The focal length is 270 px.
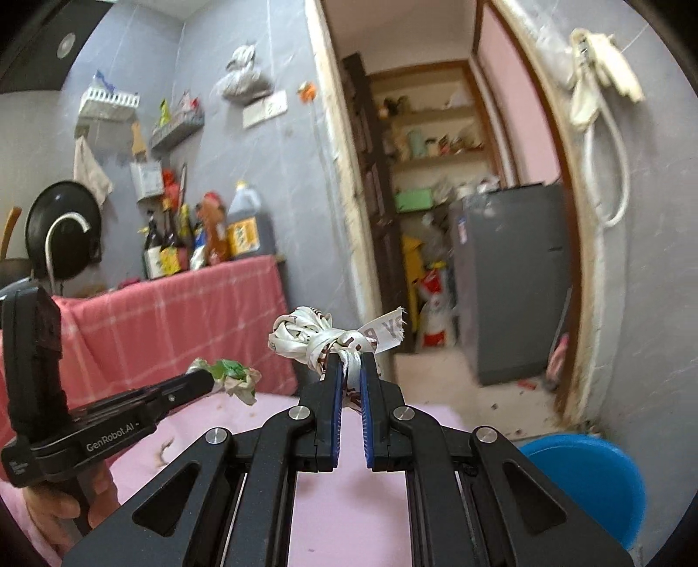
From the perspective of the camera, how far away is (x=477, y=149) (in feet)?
5.205

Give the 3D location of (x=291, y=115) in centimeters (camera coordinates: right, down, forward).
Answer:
(-17.1, -54.5, 69.1)

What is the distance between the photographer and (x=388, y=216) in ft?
4.832

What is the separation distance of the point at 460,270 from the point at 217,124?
127.0 centimetres

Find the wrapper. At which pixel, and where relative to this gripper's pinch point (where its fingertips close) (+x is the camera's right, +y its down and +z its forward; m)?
(236, 375), offset (-0.084, 0.027, 0.055)

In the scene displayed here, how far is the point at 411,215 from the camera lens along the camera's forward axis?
166.8cm

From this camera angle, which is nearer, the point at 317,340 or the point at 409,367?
the point at 317,340

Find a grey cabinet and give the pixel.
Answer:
[510,278]

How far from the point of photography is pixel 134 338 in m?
0.330

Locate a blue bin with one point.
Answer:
(589, 475)

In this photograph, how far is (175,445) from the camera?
288 mm

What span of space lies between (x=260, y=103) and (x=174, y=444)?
0.945 m

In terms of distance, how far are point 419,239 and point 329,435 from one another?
5.509ft

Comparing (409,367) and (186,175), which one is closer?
(186,175)

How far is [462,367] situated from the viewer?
1.294 meters

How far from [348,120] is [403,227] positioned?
106.7 centimetres

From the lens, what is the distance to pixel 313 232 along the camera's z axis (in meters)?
0.758

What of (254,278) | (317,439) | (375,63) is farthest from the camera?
(375,63)

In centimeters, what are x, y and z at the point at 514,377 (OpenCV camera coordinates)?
(77.4, 39.8, 101.6)

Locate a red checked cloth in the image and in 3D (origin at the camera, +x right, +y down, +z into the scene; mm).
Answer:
(183, 314), at (-304, 44, 434)

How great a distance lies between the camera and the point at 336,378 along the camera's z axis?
0.103m
